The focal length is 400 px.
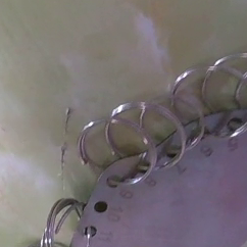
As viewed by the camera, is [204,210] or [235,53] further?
[204,210]

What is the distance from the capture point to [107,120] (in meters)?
0.117

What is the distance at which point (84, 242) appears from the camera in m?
0.134

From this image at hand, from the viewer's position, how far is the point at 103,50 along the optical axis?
0.355 feet

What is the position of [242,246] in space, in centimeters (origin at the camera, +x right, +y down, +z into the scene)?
(4.0, 4.2, 14.3)

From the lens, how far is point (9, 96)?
0.360 ft

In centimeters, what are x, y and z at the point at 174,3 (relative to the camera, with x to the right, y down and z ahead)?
(1.3, -3.1, 10.6)

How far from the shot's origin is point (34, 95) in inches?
4.36

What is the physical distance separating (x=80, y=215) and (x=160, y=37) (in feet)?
0.204

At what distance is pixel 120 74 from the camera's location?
0.366ft

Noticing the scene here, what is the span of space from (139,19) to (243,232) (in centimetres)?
8.1

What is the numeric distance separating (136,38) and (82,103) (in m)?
0.024

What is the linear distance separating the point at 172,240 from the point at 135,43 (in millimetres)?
69

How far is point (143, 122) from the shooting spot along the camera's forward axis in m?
0.118

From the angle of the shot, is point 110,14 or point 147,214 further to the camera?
point 147,214

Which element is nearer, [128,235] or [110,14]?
[110,14]

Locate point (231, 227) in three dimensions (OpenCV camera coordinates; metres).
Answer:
(0.035, 0.034, 0.139)

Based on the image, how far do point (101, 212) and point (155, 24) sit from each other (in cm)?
6.1

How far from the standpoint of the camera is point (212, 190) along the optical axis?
13.1 cm

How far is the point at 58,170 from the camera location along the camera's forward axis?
122mm
